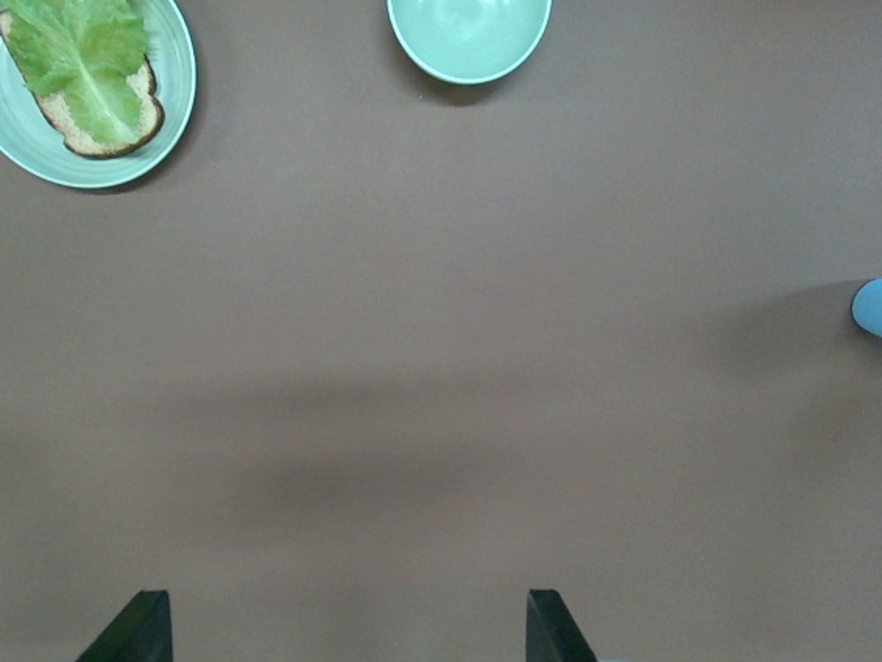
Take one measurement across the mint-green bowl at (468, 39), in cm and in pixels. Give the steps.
True span ~ 11.8 cm
Edges: (398, 38), (539, 38)
Apparent span = 539 - 398 = 141 px
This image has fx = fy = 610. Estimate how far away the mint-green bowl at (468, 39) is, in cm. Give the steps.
Distance = focal length * true span / apparent span = 610 * 11.8 / 141 = 51.0 cm
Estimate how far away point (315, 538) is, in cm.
64.1
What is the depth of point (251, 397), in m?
0.603
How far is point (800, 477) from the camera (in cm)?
65.2
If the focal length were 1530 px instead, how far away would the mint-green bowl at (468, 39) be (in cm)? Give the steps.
Distance = focal length * true span / apparent span = 1530 * 11.8 / 141 = 128.0 cm
